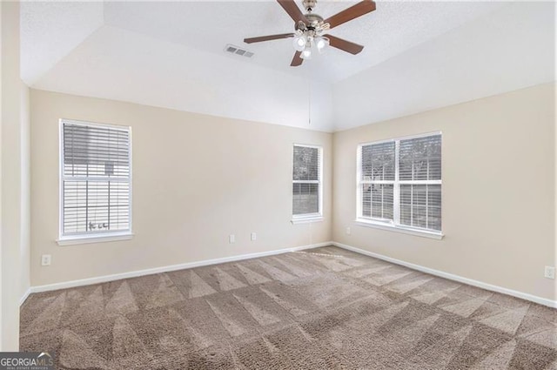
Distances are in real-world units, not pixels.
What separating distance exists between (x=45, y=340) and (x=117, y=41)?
2.97 m

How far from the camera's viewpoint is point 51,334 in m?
2.29

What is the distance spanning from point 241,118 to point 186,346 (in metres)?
3.47

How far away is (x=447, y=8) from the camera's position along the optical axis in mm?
2402

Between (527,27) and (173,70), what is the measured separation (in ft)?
12.5

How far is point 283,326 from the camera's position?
247 cm

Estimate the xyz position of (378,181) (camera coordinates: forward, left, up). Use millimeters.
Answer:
(4844, -1871, 65)

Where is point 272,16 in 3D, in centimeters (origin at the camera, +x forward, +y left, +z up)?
(255, 6, 166)

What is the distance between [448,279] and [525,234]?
111 cm

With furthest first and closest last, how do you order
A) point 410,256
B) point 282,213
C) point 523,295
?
point 282,213
point 410,256
point 523,295

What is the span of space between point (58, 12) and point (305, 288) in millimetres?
3740

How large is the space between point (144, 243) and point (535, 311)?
486cm

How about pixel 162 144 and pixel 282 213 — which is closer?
pixel 162 144

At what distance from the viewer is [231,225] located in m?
4.53

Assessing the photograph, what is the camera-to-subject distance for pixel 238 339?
228 cm

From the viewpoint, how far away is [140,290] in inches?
128

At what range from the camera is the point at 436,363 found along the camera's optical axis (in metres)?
1.97

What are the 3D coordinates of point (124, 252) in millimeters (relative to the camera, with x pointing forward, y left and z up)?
(3660, 2179, -951)

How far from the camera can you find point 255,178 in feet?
15.6

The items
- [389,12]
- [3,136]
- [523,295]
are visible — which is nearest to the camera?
[3,136]

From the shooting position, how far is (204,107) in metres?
4.11

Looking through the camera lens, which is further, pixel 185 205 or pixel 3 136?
pixel 185 205

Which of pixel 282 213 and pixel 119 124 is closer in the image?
pixel 119 124
